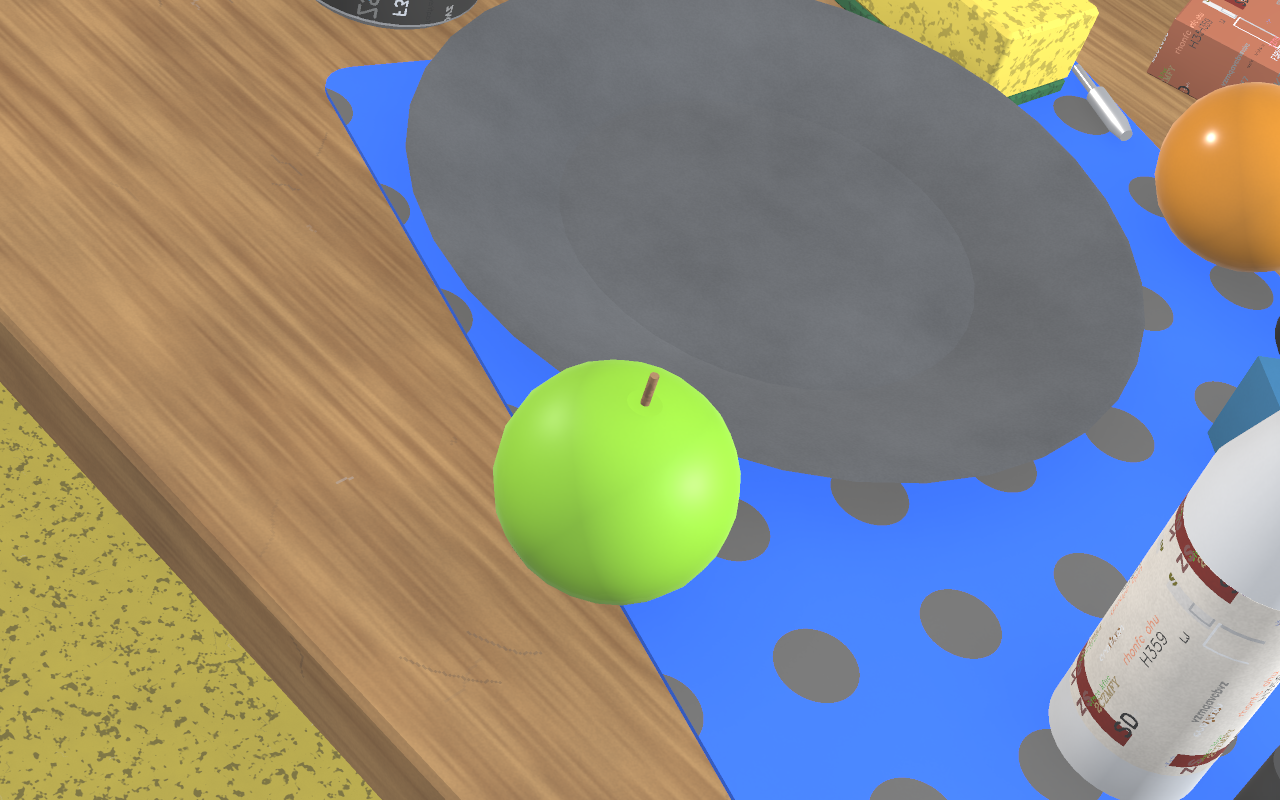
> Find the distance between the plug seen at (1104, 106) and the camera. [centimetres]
Roughly 75.1 centimetres.
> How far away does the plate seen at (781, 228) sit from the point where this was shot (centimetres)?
It's about 64.7 centimetres away.
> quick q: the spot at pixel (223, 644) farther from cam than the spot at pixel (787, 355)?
yep
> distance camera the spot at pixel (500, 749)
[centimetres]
I'd estimate 47.7 centimetres.
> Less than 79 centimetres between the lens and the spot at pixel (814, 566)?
yep
